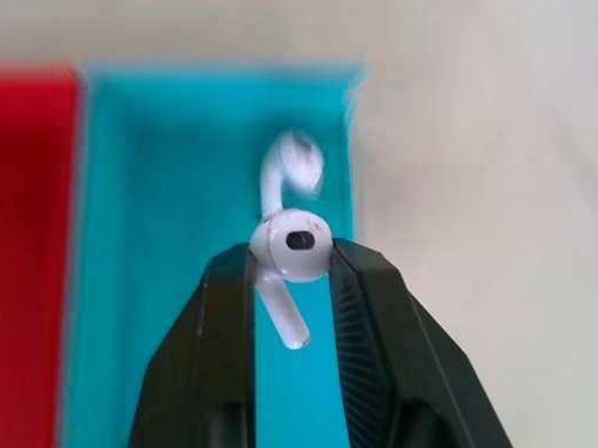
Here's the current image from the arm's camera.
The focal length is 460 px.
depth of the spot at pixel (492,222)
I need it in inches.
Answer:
6.6 in
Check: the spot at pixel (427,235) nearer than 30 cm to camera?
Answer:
yes
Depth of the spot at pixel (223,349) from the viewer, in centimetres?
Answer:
6.3 cm
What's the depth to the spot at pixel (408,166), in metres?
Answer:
0.168 m
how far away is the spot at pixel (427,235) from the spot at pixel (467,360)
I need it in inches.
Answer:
4.0 in
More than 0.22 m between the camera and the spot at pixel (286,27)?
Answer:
no
